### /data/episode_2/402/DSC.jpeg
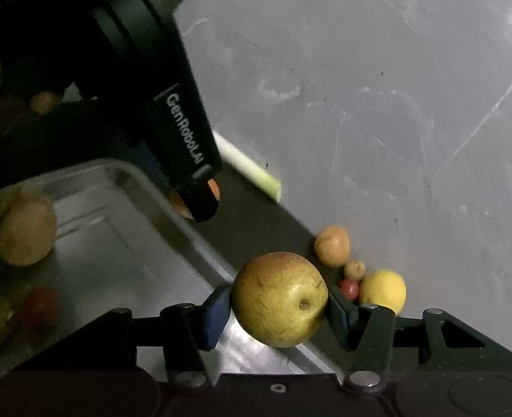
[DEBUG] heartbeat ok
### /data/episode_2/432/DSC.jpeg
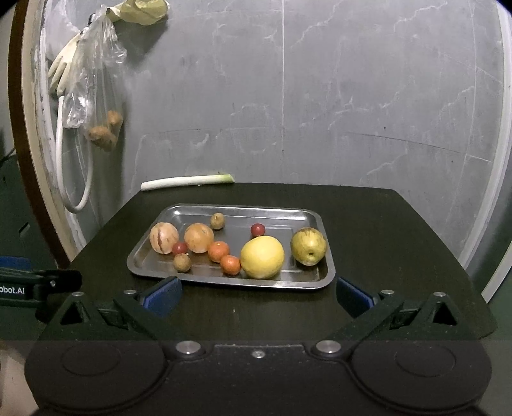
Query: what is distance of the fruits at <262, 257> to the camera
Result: It's 11.2 inches away.
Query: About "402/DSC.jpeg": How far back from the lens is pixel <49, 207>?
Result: Maybe 6.1 inches.
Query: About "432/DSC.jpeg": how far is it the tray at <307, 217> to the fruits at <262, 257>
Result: 7.1 inches or so.
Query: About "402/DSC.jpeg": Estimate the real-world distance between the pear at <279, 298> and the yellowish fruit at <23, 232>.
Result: About 5.9 inches.
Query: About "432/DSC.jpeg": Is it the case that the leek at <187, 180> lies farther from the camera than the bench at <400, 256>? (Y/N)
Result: Y
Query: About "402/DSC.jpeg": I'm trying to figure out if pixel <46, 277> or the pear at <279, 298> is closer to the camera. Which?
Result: The pear at <279, 298> is the nearer one.
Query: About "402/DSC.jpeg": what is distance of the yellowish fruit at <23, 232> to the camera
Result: About 5.3 inches.
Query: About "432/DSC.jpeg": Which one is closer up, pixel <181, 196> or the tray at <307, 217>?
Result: The tray at <307, 217>, I think.
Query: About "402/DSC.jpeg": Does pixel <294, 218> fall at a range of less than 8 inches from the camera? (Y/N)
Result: N
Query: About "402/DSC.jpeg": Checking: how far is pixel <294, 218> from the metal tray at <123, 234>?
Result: Just about 8.4 inches.
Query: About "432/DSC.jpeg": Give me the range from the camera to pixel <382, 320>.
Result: I'd estimate 2.6 inches.
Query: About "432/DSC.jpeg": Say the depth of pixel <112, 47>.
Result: 14.0 inches, roughly.
